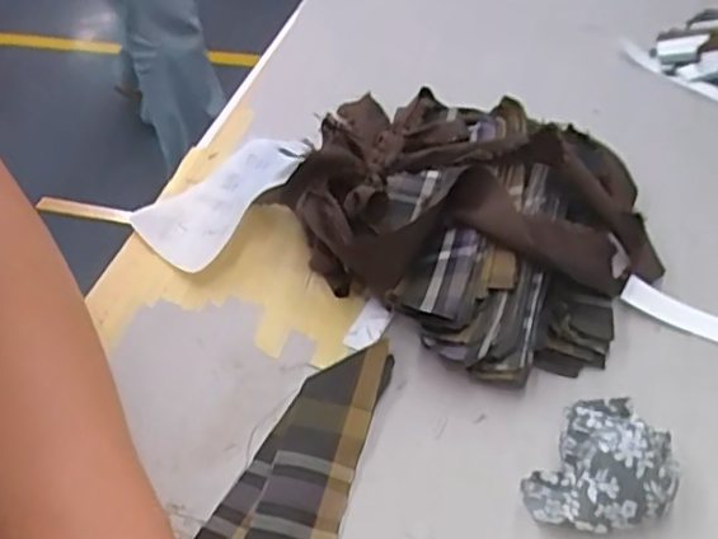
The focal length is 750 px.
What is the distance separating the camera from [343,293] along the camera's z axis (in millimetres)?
365

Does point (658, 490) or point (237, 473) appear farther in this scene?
point (237, 473)

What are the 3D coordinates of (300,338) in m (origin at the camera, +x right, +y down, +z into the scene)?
(-0.027, 0.032, 0.348)

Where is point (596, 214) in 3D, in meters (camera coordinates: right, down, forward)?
(0.121, -0.028, 0.380)

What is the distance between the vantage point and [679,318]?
35.3cm

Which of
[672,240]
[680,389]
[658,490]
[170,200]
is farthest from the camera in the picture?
[672,240]

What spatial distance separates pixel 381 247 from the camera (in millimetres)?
342

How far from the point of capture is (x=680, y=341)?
0.35m

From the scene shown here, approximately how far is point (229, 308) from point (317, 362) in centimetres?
5.4

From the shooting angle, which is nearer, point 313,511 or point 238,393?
point 313,511

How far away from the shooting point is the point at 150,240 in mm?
393

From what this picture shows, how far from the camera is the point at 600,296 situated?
13.70 inches

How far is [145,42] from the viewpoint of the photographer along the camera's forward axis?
1273mm

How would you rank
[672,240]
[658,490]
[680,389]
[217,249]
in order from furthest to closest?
1. [672,240]
2. [217,249]
3. [680,389]
4. [658,490]

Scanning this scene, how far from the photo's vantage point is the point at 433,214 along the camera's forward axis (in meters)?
0.34

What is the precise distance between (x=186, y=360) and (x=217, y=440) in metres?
0.05

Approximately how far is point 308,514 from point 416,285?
0.11 m

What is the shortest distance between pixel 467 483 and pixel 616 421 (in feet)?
0.20

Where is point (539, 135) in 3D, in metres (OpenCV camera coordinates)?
(0.091, -0.067, 0.375)

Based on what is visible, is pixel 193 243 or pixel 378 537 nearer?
pixel 378 537

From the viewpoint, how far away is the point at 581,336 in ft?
1.10

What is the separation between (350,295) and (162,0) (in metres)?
1.03

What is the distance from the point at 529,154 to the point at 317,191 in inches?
4.34
